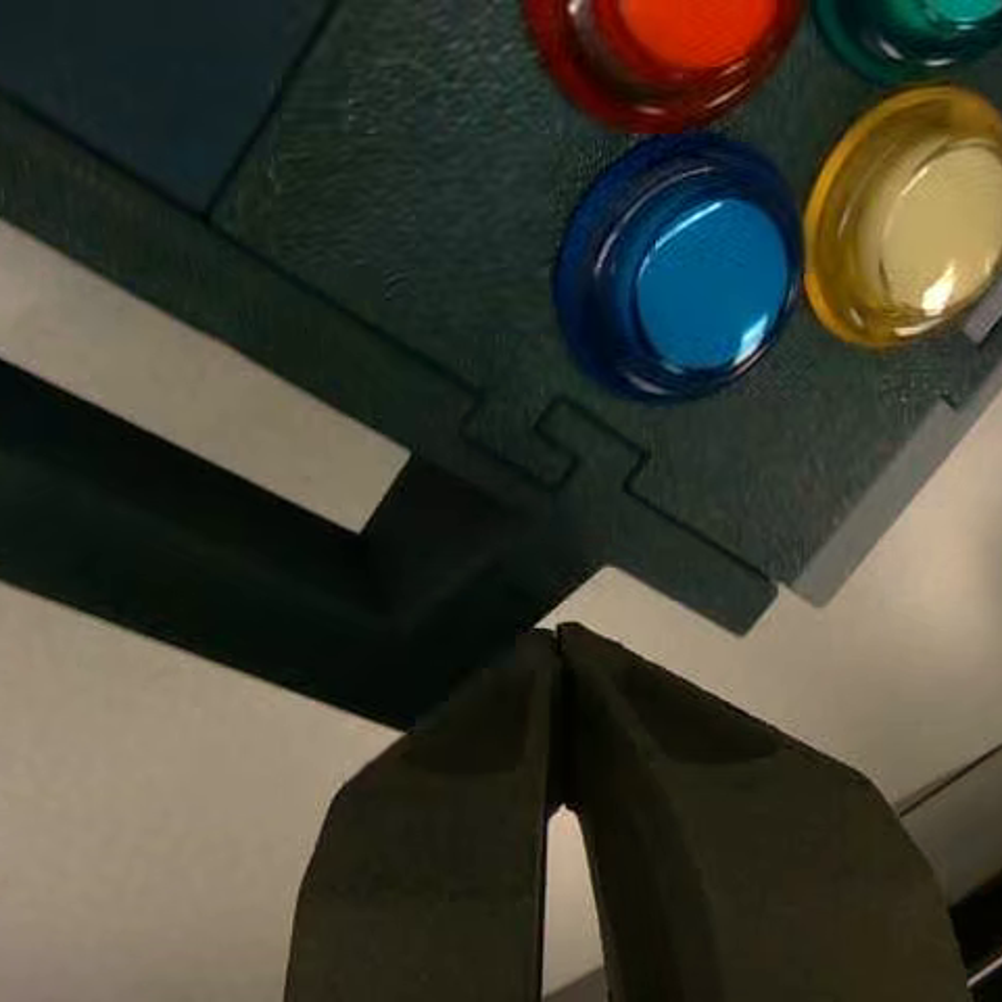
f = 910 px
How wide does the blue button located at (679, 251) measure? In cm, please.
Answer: 3.0
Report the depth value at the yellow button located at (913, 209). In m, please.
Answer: 0.114
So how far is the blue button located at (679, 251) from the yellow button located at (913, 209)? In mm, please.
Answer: 33
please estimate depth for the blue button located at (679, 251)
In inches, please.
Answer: 4.2
